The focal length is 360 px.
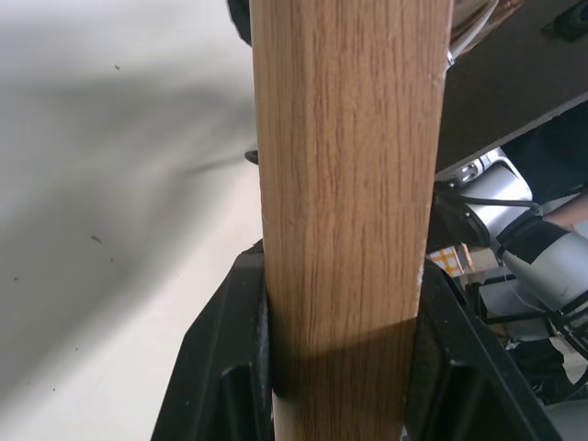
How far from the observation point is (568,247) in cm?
30.2

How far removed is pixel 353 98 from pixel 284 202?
2.1 centimetres

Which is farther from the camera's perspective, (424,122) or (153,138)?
(153,138)

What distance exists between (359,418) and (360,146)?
0.181 ft

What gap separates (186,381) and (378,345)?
35 mm

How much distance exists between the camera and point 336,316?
0.066 meters

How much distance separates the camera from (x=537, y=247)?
314 millimetres

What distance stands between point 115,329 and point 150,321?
2.3 cm

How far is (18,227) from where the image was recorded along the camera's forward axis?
0.188m

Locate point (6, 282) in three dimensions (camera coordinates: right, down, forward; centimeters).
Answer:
(-14.4, 3.0, 17.7)

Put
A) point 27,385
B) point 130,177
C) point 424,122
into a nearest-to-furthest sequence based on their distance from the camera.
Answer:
1. point 424,122
2. point 27,385
3. point 130,177

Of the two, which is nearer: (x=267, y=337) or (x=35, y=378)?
(x=267, y=337)

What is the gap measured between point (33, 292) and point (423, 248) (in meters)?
0.201

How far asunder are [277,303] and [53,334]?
17.5 centimetres

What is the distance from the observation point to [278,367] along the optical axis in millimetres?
74

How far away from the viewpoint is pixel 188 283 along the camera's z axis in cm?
26.2

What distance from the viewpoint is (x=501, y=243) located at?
1.057ft

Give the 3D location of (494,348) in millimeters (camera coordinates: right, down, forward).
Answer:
(33, 21, 60)

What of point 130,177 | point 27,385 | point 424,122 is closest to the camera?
point 424,122

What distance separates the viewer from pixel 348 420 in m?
0.074

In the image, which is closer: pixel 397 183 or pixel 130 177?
pixel 397 183

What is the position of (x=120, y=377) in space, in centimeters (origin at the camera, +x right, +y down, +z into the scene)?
(-10.1, 9.0, 20.7)

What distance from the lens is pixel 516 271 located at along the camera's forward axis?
1.092 feet
